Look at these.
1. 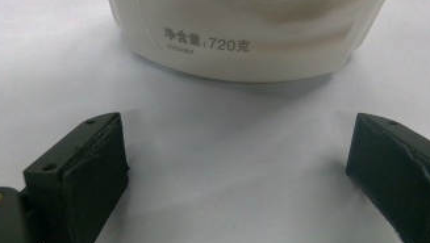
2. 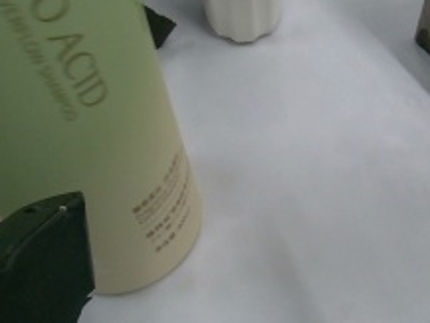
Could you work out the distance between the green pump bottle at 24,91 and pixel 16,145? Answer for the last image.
About 1.7 centimetres, straight-line.
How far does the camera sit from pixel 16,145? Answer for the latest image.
11.6 centimetres, roughly.
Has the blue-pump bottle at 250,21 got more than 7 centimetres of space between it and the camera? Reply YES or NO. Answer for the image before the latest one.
YES
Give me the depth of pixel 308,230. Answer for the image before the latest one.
It's about 9.3 centimetres away.
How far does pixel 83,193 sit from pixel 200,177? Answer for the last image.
Roughly 10.4 centimetres.
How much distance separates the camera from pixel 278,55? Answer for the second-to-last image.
I'd estimate 10.1 centimetres.
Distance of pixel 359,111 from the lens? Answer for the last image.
Somewhere near 24.8 centimetres.
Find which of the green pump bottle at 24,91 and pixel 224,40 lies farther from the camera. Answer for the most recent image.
It's pixel 224,40.
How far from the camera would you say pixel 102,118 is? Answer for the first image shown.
It's about 8.7 centimetres away.
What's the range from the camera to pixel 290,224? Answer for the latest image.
I'd say 21.1 centimetres.
